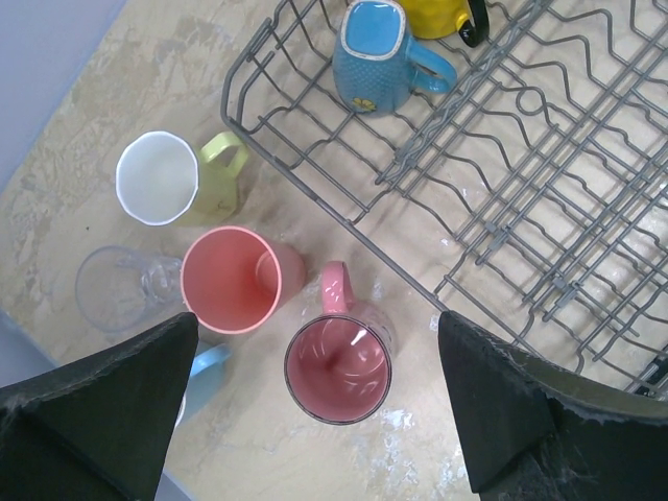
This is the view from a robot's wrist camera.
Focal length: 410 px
Given the half-hidden blue cup at x=206, y=367 and the lime-yellow mug at x=158, y=177, the object closer to the gripper's fingertips is the half-hidden blue cup.
Direction to move the gripper sideways, away from the pink cup at x=232, y=280: right.
The pink cup at x=232, y=280 is the target; the vertical direction the half-hidden blue cup at x=206, y=367 needs to travel in the image is up.
